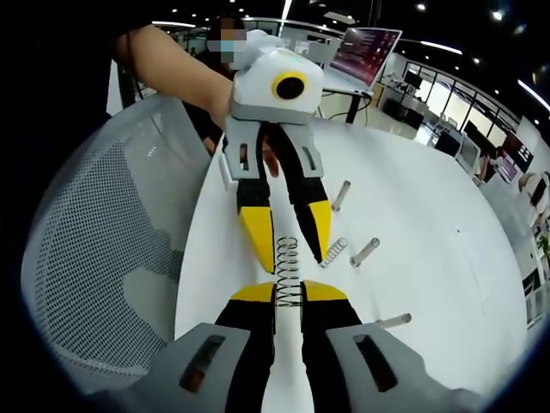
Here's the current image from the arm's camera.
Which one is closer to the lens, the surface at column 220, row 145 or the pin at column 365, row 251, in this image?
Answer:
Looks like the pin at column 365, row 251.
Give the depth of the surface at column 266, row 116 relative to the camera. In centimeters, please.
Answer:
14.4 cm or so.
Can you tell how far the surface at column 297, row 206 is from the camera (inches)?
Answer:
Approximately 5.9 in.
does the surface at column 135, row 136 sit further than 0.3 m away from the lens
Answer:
no
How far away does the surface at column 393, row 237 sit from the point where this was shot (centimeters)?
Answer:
It's 26.8 cm away.
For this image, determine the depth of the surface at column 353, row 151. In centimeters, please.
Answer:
Estimated at 45.1 cm.
